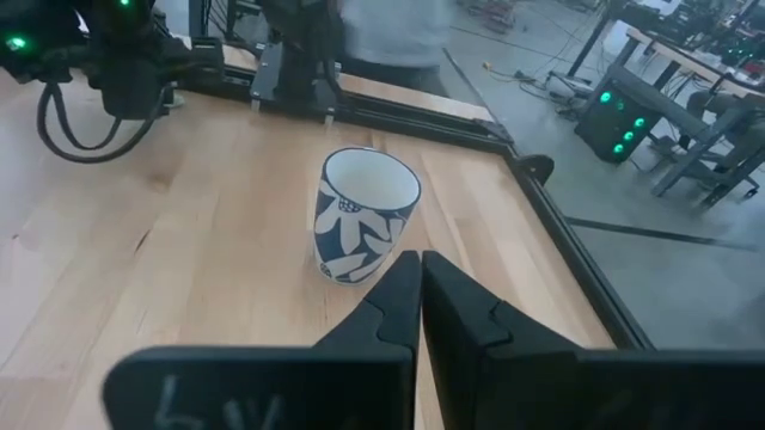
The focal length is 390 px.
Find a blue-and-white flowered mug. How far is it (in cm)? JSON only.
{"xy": [363, 215], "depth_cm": 30.2}
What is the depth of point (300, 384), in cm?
3.4
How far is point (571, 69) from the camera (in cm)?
464.7
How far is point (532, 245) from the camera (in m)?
0.511
